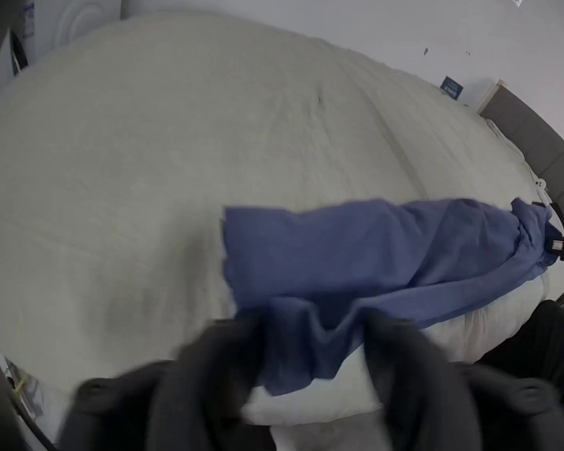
Operator: Depth to the surface at (219, 251), please. Round it.
Robot: From the look of it, the surface at (219, 251) is 6 in from the camera.
Operator: How far back from the lens is the surface at (351, 39)? Round it.
Robot: The surface at (351, 39) sits 33 in from the camera.
Operator: Give me the depth of the surface at (358, 130). Round it.
Robot: Relative to the camera, the surface at (358, 130) sits at a depth of 12 in.
Operator: Need depth of the surface at (350, 408) from the camera. Round it.
Robot: The distance between the camera and the surface at (350, 408) comes out to 5 in.
Operator: Assess if the surface at (494, 75) is at a larger distance from the camera than the surface at (311, 56). Write 1 for yes and 0 for no.
Robot: 1
